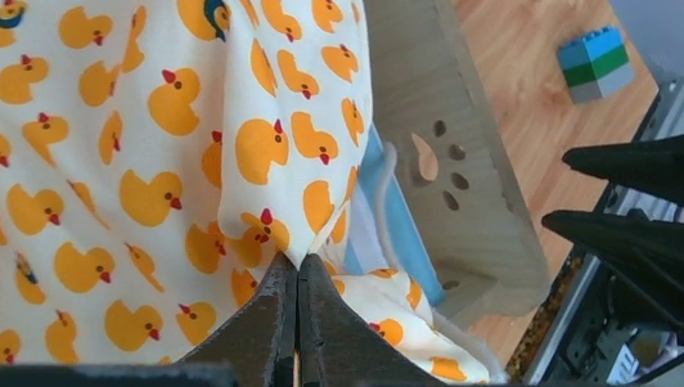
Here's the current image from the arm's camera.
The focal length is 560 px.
farther one between the cushion at (68, 102) and the paw-print end board at (449, 160): the paw-print end board
farther one between pixel (489, 291) and the small blue-green block at (593, 63): the small blue-green block at (593, 63)
farther one between pixel (259, 230) and pixel (570, 297): pixel (570, 297)
